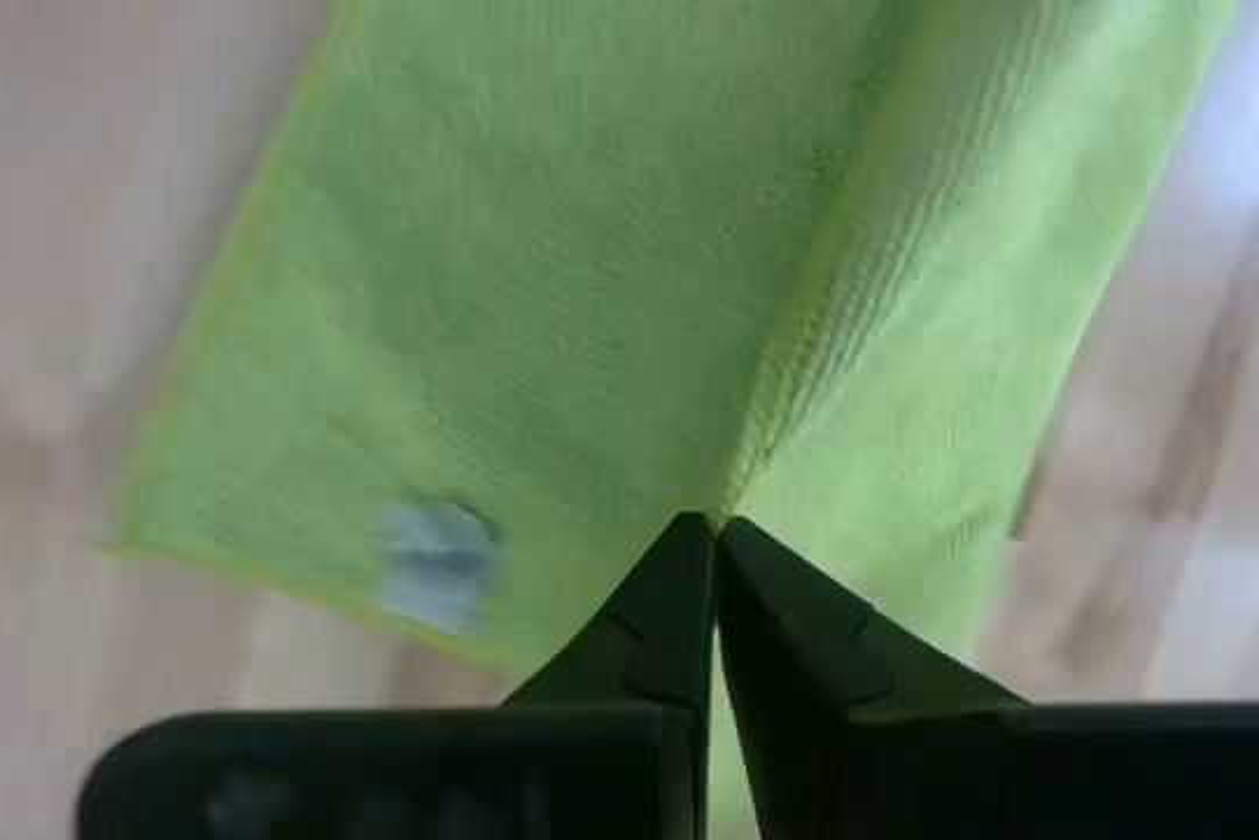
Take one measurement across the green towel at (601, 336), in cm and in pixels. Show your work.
Physical span ~ 20.3 cm
Endpoints: (183, 336), (1078, 336)
Span in pixels = 1078 - 183 = 895 px
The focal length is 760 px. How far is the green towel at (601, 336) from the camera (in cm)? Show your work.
Distance from the camera = focal length * physical span / span in pixels = 760 * 20.3 / 895 = 17.2 cm
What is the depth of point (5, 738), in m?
0.155
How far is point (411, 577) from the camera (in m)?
0.161
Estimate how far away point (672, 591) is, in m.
0.080
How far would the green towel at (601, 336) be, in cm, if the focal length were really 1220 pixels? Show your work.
Distance from the camera = focal length * physical span / span in pixels = 1220 * 20.3 / 895 = 27.7 cm
